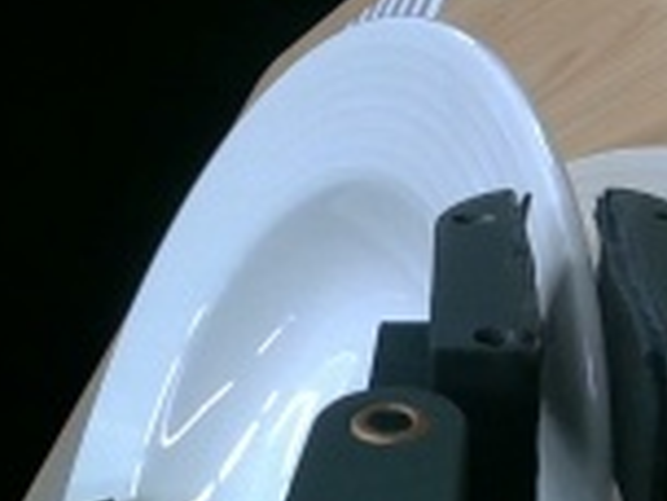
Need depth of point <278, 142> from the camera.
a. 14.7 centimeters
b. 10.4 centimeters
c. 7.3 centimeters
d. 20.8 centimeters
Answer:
d
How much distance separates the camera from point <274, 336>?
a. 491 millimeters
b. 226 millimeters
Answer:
b
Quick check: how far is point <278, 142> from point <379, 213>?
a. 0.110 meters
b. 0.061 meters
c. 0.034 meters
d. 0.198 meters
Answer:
c
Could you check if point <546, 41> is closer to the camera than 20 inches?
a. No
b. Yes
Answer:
b
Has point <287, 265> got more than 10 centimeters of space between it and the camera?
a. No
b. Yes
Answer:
b
